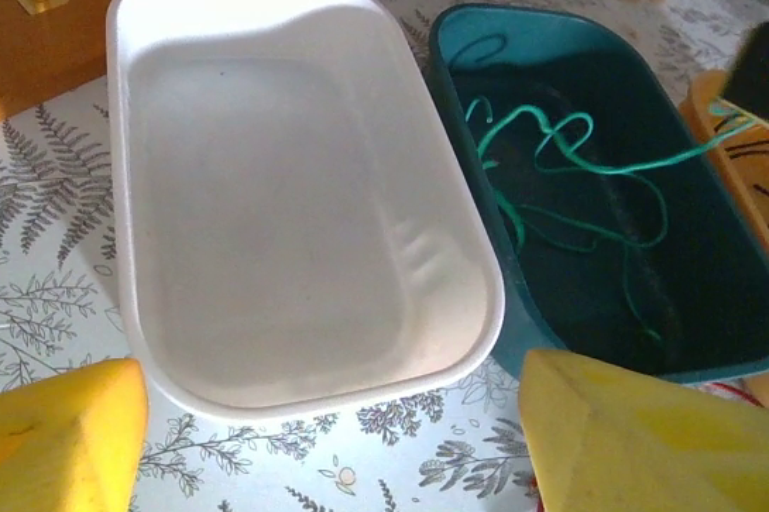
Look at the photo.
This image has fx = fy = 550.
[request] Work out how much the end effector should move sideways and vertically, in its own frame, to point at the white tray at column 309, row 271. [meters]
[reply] left by 0.009, down by 0.101
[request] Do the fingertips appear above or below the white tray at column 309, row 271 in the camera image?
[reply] below
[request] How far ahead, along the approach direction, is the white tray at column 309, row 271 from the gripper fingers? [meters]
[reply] 0.175
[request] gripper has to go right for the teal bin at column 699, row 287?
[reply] yes
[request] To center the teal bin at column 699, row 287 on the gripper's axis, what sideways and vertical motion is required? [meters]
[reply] right by 0.221, down by 0.125
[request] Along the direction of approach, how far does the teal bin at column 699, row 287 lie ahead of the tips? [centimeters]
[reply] 19.5
